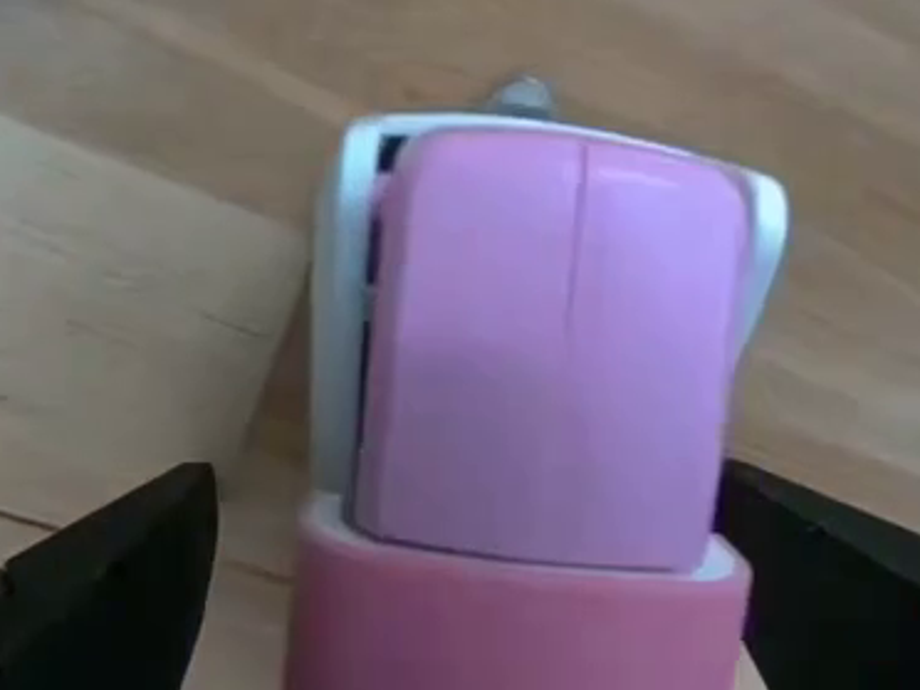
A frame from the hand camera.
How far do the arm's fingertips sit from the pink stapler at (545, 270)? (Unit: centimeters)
5.4
